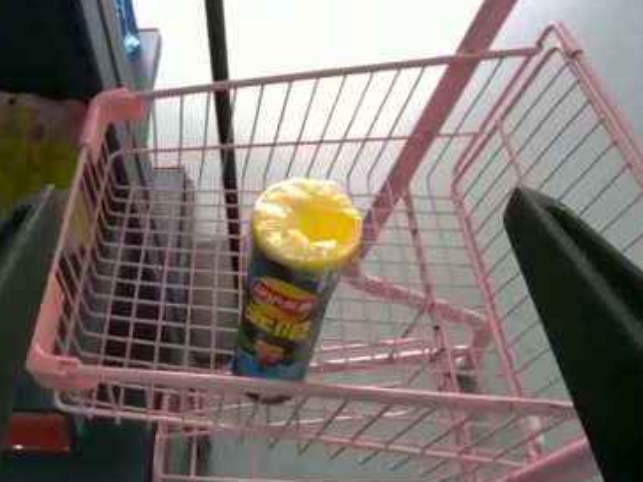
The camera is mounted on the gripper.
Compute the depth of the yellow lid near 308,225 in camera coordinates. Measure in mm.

343

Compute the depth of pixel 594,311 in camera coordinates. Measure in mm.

96

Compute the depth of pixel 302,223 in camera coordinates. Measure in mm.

343

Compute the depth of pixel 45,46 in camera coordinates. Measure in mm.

511

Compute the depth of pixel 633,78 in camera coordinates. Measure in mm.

1866

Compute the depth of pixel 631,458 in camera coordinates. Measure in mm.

89

